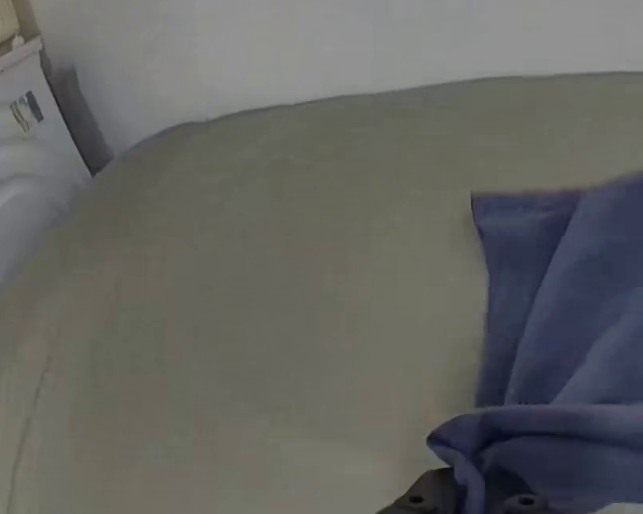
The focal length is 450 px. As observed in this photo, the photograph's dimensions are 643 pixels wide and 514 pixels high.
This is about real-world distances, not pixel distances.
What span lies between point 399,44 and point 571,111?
15.12 inches

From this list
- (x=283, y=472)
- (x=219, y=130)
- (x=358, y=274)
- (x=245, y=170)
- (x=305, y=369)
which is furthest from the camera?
(x=219, y=130)

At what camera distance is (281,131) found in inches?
30.30

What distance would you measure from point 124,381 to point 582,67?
2.831 ft

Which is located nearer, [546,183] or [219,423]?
[219,423]

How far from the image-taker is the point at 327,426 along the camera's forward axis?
26.7 centimetres

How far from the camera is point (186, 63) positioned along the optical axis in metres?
0.951

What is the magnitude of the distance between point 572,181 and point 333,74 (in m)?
0.608

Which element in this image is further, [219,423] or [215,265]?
[215,265]

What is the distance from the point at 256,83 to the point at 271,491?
0.862m

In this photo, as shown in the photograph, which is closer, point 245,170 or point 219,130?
point 245,170

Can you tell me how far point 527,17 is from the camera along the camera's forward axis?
68.6 cm

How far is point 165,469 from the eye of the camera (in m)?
0.283

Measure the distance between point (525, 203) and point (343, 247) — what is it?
16.7cm

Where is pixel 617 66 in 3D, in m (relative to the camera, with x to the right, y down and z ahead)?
(0.525, -0.381, 0.672)

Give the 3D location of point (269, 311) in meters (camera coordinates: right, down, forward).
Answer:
(-0.044, 0.044, 0.376)

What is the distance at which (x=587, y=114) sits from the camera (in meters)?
0.516

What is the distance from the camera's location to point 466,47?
76.0cm

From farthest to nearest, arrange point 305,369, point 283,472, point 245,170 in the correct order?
point 245,170 → point 305,369 → point 283,472

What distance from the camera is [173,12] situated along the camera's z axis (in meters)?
0.882

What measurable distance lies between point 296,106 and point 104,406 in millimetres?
689

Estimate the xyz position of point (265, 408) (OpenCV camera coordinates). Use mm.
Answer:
(-41, 99, 295)

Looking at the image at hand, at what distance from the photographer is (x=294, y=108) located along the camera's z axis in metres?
0.882
